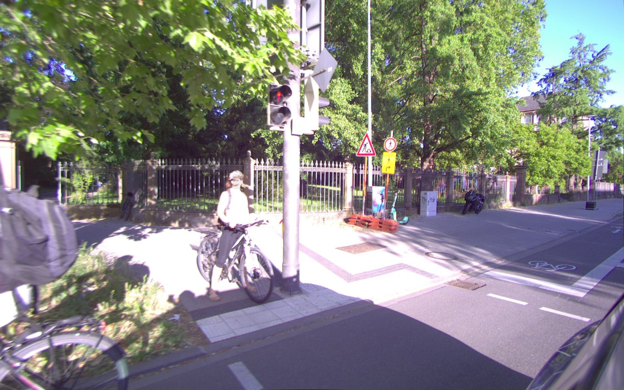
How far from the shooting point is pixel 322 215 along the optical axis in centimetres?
1067

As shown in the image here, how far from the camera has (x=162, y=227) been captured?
32.5 feet

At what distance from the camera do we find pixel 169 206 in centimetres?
1059

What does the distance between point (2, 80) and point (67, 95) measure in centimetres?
57

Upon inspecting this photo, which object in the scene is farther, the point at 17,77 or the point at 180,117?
the point at 180,117

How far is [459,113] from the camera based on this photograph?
14.4m

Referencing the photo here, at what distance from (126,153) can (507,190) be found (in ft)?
76.5

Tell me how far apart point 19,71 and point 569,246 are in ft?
38.3

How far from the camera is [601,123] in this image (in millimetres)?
43229

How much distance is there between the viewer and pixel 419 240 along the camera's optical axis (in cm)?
857

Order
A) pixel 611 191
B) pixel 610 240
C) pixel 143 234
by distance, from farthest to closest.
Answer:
1. pixel 611 191
2. pixel 610 240
3. pixel 143 234

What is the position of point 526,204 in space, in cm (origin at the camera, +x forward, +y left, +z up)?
(2191, -1480, -88)

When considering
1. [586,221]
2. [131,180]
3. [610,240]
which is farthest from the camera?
[586,221]

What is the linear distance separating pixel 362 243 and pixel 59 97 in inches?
258

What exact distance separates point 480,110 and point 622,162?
47.5 meters

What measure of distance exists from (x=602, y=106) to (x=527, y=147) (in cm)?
2675

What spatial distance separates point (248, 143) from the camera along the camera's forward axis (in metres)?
26.0

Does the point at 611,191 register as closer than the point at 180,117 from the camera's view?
No

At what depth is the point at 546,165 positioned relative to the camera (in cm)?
2229

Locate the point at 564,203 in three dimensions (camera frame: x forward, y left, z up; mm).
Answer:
(24286, -19325, -900)

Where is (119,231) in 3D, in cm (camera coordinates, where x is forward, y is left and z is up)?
(903, 527, -110)

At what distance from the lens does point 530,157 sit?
2295 centimetres

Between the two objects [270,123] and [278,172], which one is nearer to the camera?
[270,123]
